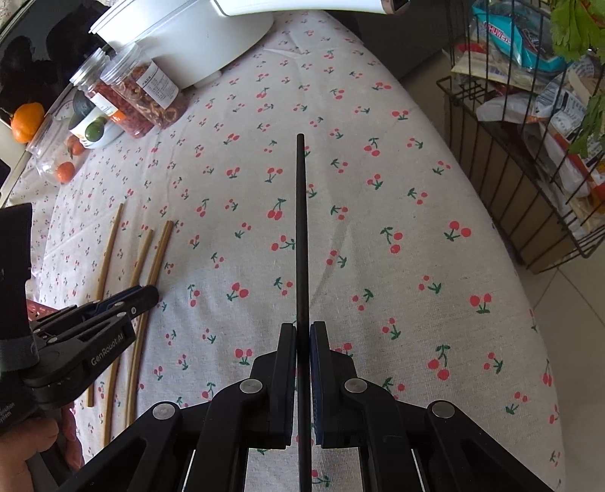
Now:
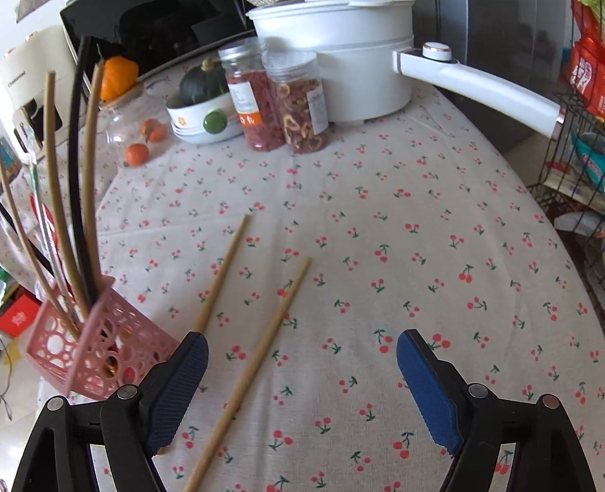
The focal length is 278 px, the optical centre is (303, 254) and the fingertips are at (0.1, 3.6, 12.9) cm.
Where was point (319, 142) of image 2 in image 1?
[175, 112]
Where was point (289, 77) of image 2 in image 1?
[120, 74]
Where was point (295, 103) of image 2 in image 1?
[135, 93]
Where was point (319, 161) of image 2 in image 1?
[175, 131]
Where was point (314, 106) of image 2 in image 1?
[149, 88]
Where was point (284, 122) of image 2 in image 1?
[139, 110]
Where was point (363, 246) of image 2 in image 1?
[190, 206]
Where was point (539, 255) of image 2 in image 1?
[387, 164]
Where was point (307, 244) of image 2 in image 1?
[154, 216]
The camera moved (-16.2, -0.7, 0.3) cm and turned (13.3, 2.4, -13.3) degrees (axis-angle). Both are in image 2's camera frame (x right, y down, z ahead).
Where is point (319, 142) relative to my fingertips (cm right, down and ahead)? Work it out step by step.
Match in image 1: (175, 112)
Lens distortion: too large to triangulate
Estimated depth ≈ 32.8 cm
Right of the camera ≈ 2.0 cm
Down from the camera ≈ -14.0 cm
From the fingertips = (right, down, depth) - fingertips = (2.0, -14.0, 32.8) - (0.1, 3.6, 12.9) = (1.9, -17.6, 19.9) cm
If I closed now, would that point be between the fingertips? no
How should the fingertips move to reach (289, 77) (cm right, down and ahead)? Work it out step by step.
Match in image 1: (120, 74)
Lens distortion: too large to triangulate
Estimated depth ≈ 25.2 cm
Right of the camera ≈ -1.5 cm
Down from the camera ≈ -18.9 cm
From the fingertips = (right, down, depth) - fingertips = (-1.5, -18.9, 25.2) - (0.1, 3.6, 12.9) = (-1.6, -22.5, 12.3) cm
If I closed now, would that point be between the fingertips? no
